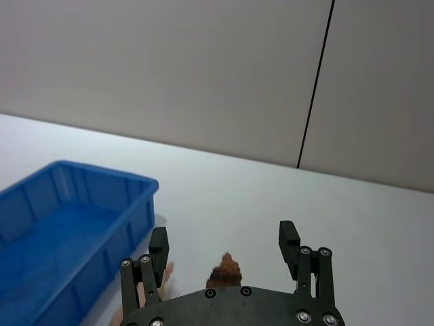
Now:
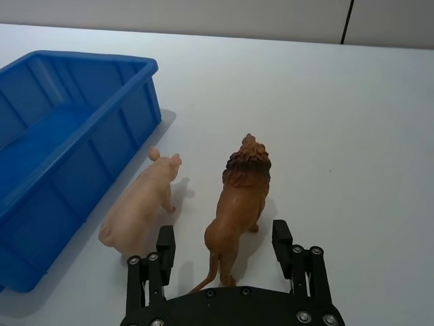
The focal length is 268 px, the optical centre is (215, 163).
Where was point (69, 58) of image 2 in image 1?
[87, 170]
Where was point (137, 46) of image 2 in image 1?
[135, 152]
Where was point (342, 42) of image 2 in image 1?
[298, 165]
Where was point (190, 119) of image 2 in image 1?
[178, 226]
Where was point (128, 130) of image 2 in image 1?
[130, 236]
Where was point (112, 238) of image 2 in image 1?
out of view
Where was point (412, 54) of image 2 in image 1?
[347, 184]
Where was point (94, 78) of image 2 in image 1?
[104, 186]
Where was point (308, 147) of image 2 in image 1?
[269, 258]
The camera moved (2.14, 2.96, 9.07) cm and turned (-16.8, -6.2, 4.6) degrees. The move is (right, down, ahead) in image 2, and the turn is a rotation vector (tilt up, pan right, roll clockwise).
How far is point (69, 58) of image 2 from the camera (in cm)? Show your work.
In image 1: (87, 170)
Lens distortion: small
Corrected for the turn = (87, 170) rotated by (16.8, 6.2, -4.6) degrees = (116, 100)
Disparity in x = 116 - 69 = 47 px
Pixels from centre = 116 - 215 = -99 px
Depth = (focal length * move right - pixels from centre * move ahead) / disparity = (268 * 2.14 - (-99) * 9.07) / 47 = (573.52 - (-897.93)) / 47 = 1471.45 / 47 = 31.3 cm
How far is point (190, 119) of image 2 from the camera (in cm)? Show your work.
In image 1: (178, 226)
Lens distortion: small
Corrected for the turn = (178, 226) rotated by (16.8, 6.2, -4.6) degrees = (210, 148)
Disparity in y = 148 - 119 = 29 px
Pixels from centre = 148 - 163 = -15 px
Depth = (focal length * move down - pixels from centre * move ahead) / disparity = (268 * 2.96 - (-15) * 9.07) / 29 = (793.28 - (-136.05)) / 29 = 929.33 / 29 = 32.0 cm
